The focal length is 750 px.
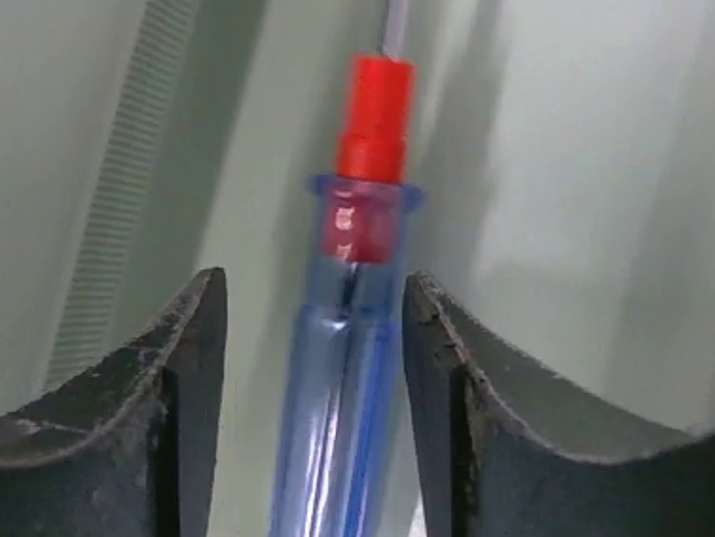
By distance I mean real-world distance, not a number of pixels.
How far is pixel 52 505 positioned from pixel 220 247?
14.5 cm

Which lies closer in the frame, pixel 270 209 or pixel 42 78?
pixel 42 78

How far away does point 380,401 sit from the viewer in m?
0.160

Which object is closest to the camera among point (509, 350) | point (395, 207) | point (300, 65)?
point (509, 350)

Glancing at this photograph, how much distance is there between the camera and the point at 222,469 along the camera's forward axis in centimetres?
19.1

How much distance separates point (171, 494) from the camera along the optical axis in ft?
0.287

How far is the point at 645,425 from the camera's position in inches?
3.06

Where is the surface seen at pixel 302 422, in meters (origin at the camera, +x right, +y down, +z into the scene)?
(-0.011, 0.031, 0.156)

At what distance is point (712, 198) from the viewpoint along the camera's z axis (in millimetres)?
150

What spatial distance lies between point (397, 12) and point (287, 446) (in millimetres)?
102

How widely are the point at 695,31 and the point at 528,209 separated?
0.164 feet

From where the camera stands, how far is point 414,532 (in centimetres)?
17.1

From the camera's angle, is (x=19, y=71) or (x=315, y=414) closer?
(x=19, y=71)

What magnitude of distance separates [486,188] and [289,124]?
0.053 metres

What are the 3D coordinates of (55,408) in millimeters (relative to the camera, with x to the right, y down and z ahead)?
(-34, 16, 83)

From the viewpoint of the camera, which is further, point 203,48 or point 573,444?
point 203,48

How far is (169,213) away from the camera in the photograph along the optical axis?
198 mm

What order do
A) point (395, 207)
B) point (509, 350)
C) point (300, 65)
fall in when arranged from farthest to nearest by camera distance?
point (300, 65) > point (395, 207) > point (509, 350)

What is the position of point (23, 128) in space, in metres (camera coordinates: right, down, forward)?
(-0.055, -0.023, 0.118)

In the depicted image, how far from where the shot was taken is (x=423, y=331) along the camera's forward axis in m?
0.117

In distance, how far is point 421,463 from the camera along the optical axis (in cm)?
11.9

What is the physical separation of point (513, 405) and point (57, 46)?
0.092 metres

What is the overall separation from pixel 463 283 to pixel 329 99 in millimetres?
56
